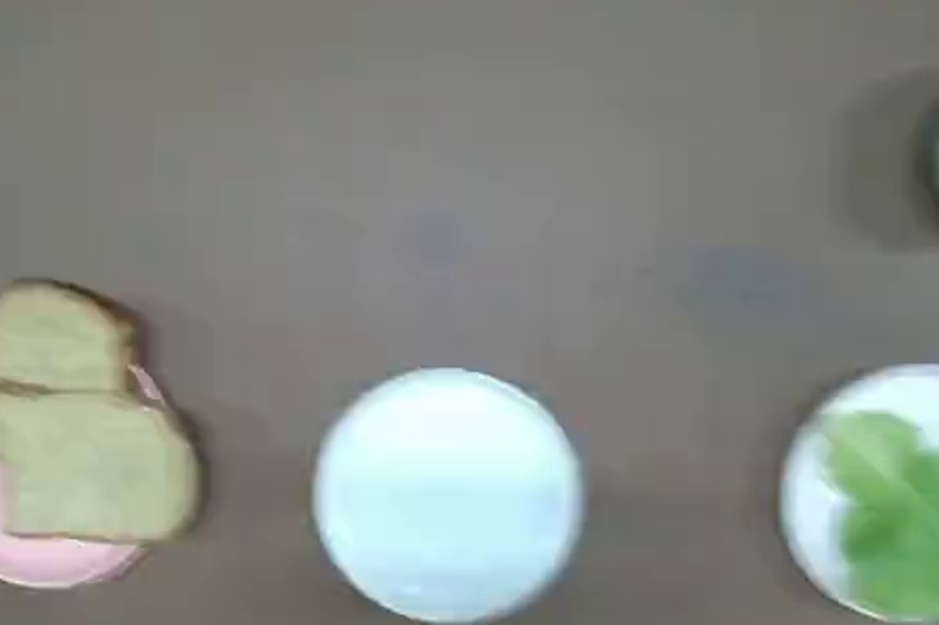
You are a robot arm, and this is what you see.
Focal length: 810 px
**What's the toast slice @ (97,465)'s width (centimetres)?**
14.1

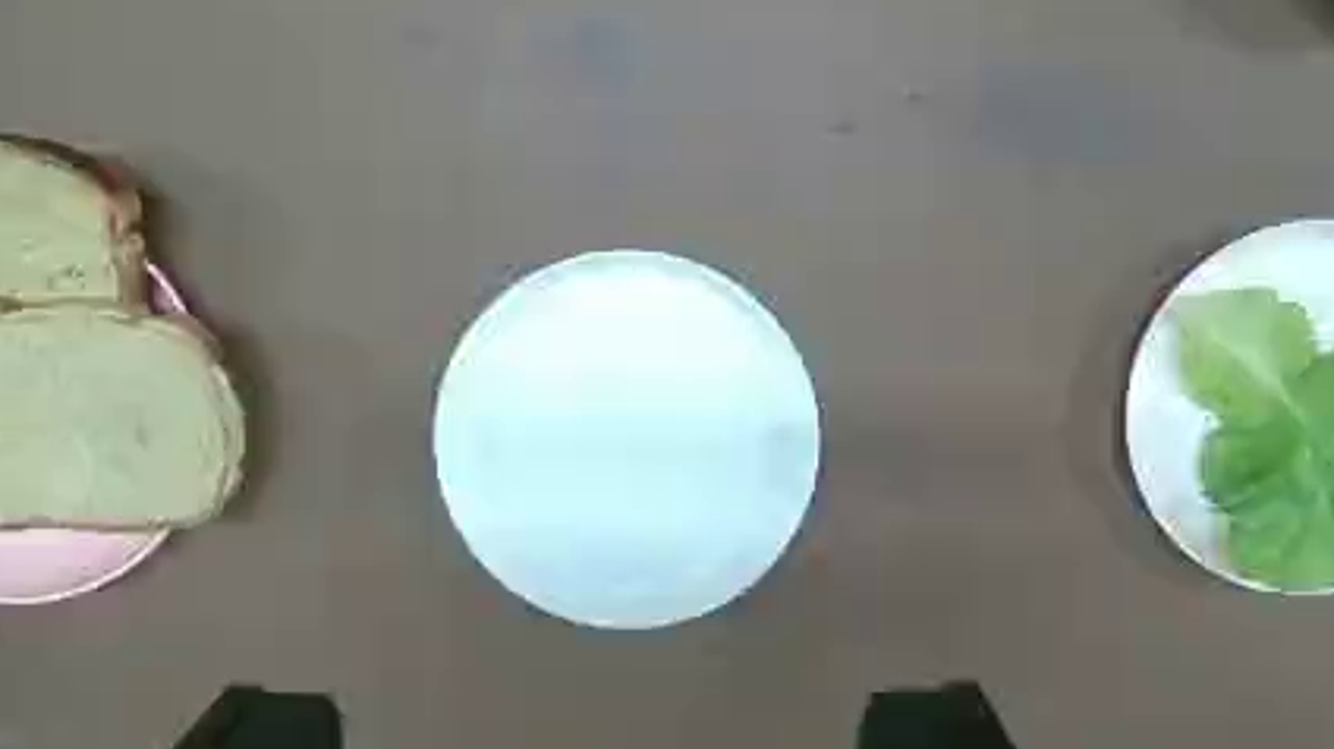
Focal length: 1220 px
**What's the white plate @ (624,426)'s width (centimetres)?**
18.4

